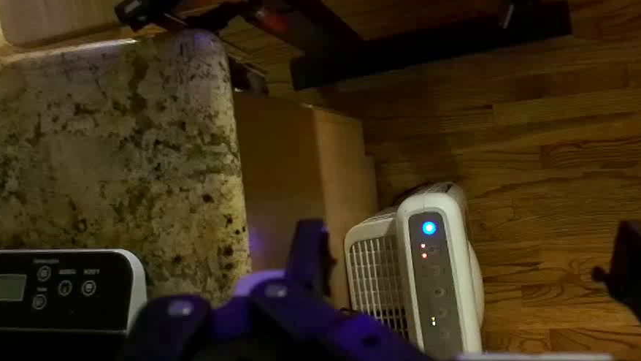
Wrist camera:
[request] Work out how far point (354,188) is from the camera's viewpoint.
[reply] About 47.2 in from the camera.
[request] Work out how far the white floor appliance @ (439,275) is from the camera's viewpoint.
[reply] About 37.0 in from the camera.
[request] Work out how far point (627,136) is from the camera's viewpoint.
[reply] About 45.4 in from the camera.
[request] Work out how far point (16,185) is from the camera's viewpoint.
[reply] About 23.0 in from the camera.
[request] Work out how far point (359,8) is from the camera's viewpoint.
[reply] About 52.0 in from the camera.
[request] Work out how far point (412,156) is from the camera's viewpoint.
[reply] About 51.6 in from the camera.
